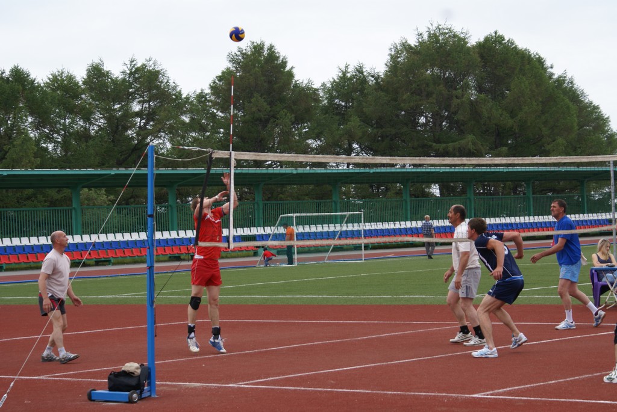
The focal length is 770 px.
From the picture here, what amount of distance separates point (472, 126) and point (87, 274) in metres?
45.6

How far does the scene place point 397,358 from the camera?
10336 millimetres

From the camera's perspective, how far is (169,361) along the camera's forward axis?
10734 mm

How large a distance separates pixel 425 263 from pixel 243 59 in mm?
39984

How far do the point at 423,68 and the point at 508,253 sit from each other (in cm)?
6130

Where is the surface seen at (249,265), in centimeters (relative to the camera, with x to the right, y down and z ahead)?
(-281, 286, 3672)

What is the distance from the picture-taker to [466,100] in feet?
225

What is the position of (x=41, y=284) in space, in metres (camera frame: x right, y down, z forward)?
(-3.73, 1.09, 10.72)

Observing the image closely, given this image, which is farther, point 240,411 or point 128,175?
point 128,175

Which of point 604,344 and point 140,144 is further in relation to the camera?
point 140,144

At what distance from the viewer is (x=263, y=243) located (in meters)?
9.77

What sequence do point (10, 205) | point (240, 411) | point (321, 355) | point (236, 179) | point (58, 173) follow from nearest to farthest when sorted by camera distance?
1. point (240, 411)
2. point (321, 355)
3. point (58, 173)
4. point (236, 179)
5. point (10, 205)

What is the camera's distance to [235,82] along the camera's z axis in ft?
215

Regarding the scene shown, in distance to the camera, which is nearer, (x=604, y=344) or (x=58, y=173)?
(x=604, y=344)

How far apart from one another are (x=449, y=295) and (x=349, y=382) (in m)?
3.31

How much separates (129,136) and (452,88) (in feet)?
97.2

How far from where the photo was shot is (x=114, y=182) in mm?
40469

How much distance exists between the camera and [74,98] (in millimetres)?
64750

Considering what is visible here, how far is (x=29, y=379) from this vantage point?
9.69 meters

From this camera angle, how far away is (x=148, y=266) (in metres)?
8.31

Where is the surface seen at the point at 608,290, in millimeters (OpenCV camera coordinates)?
(6319, 1787, 16141)

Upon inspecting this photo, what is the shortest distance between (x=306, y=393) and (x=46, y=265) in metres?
4.70

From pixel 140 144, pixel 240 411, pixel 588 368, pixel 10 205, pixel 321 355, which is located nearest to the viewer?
pixel 240 411
